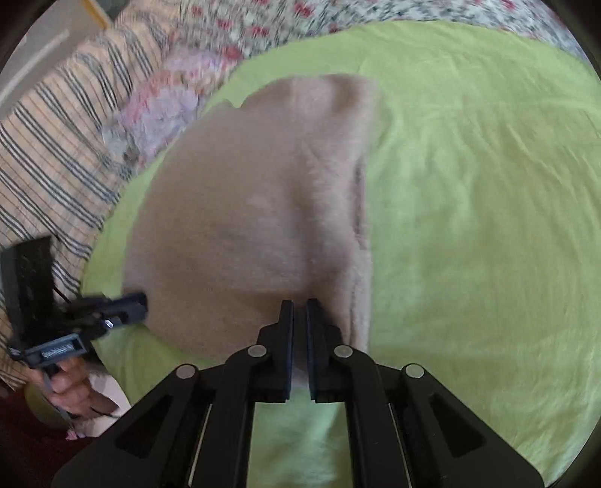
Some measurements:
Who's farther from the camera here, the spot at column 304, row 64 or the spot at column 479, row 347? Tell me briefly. Probably the spot at column 304, row 64.
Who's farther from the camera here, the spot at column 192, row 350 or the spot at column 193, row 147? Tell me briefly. Probably the spot at column 193, row 147.
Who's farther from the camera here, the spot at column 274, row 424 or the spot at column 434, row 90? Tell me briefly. Probably the spot at column 434, row 90.
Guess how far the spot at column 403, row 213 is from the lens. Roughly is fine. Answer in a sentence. That's 15 centimetres.
